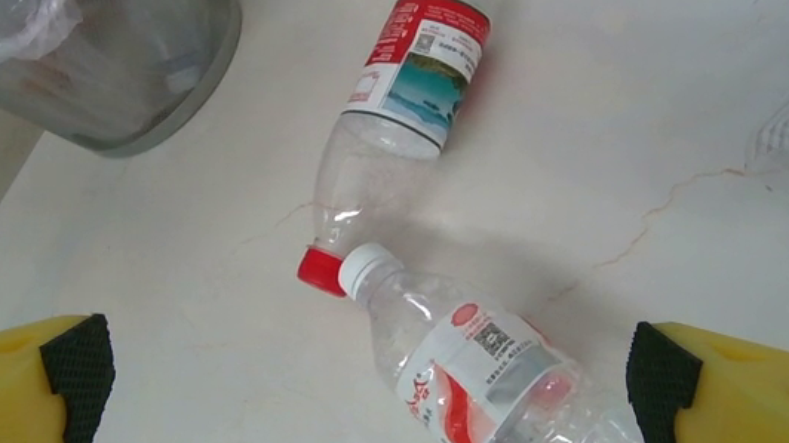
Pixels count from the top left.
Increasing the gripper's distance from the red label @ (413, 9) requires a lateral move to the left.
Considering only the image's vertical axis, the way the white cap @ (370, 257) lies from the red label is down.
